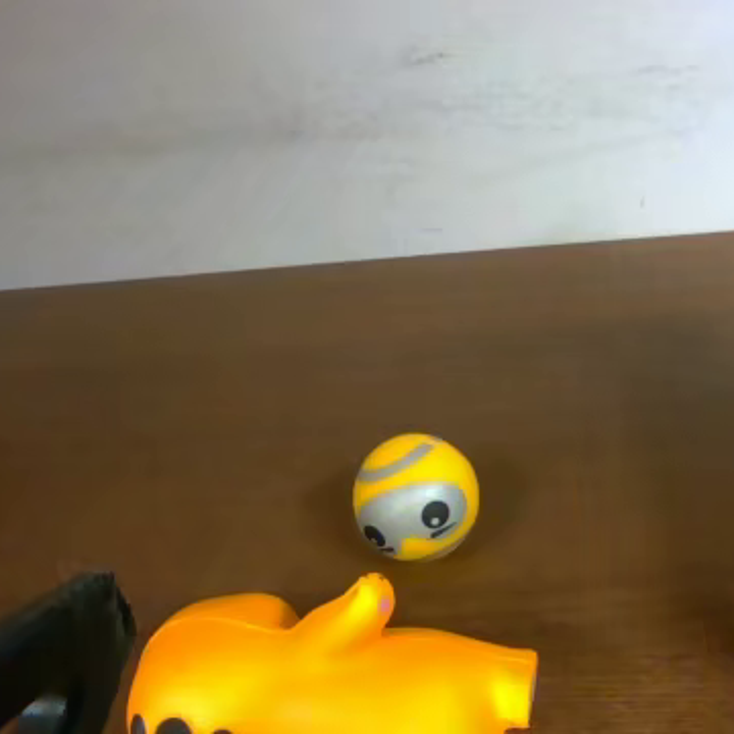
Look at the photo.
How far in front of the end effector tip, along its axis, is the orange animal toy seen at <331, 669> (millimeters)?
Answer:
81mm
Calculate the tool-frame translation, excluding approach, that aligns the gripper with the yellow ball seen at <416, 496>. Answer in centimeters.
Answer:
Left: 1.2cm; down: 10.8cm
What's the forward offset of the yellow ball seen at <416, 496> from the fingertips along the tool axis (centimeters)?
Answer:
16.8cm
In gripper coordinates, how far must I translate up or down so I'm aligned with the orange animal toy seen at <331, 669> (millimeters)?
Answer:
Down: 113mm
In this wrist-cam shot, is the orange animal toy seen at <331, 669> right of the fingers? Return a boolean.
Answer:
False
